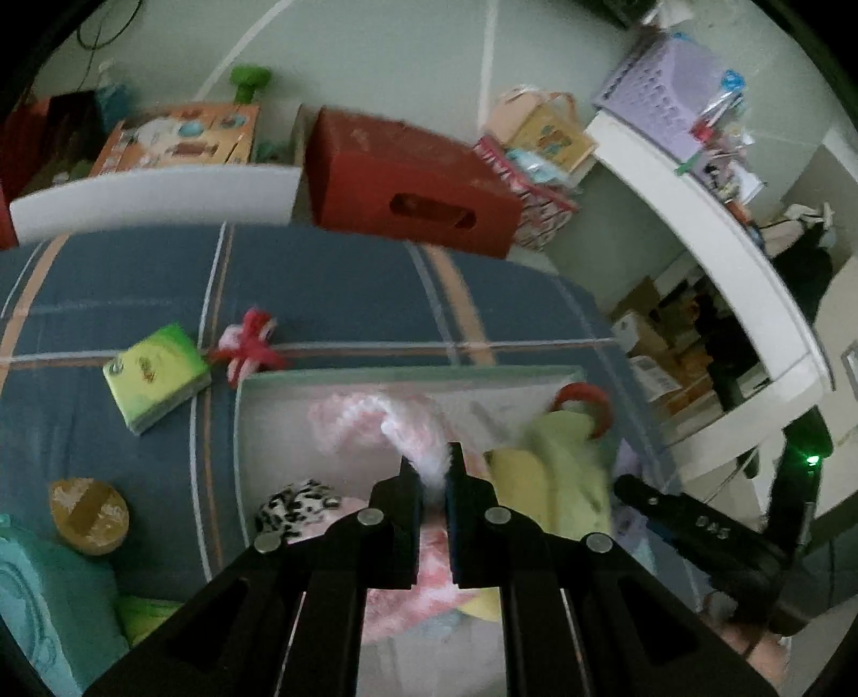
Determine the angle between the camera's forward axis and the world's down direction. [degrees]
45

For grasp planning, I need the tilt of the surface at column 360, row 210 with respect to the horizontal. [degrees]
69

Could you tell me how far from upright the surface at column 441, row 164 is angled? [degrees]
88

